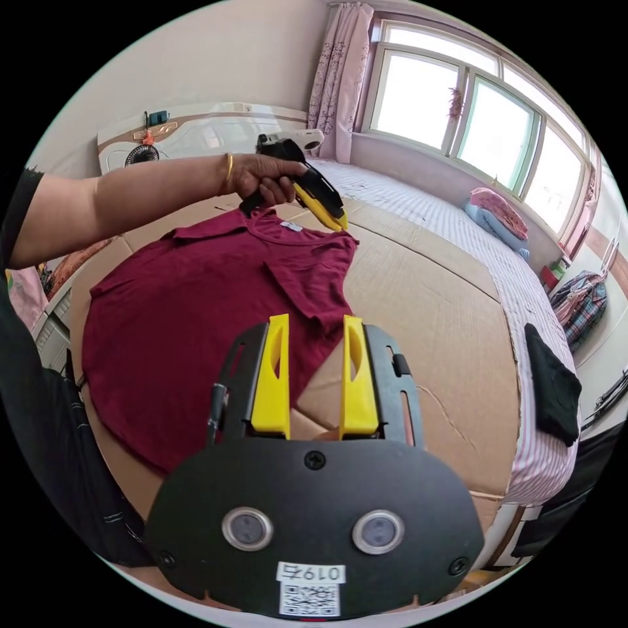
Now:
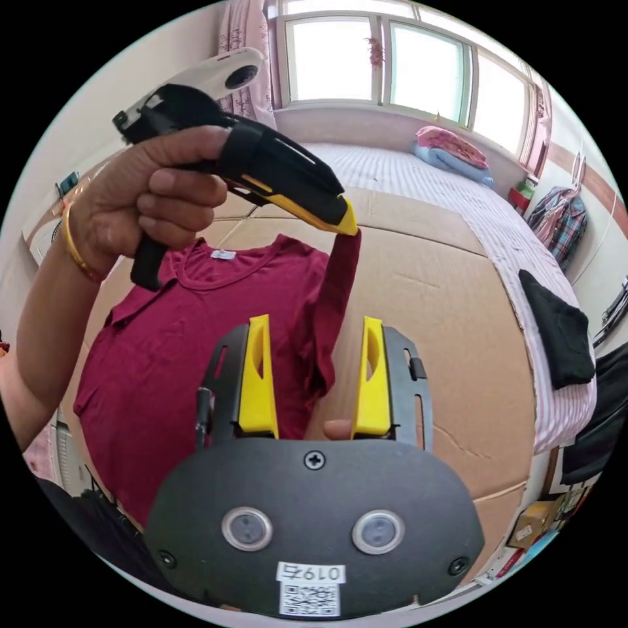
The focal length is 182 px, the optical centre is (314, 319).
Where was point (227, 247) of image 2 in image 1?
[297, 222]
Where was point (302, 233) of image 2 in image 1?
[356, 234]
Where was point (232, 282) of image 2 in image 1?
[296, 244]
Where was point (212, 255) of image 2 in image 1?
[281, 223]
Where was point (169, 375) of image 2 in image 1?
[221, 285]
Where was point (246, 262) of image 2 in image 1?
[309, 237]
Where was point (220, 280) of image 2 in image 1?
[286, 240]
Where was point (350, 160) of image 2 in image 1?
[407, 198]
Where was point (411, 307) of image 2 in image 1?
[428, 307]
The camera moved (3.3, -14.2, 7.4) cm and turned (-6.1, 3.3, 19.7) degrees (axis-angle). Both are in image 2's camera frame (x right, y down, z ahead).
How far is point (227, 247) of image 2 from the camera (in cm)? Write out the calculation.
Same point in image 1: (297, 222)
Lens distortion: too large to triangulate
Depth by eye ≈ 48.2 cm
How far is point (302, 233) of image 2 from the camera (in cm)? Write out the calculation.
Same point in image 1: (356, 234)
Lens distortion: too large to triangulate
Depth by eye ≈ 49.2 cm
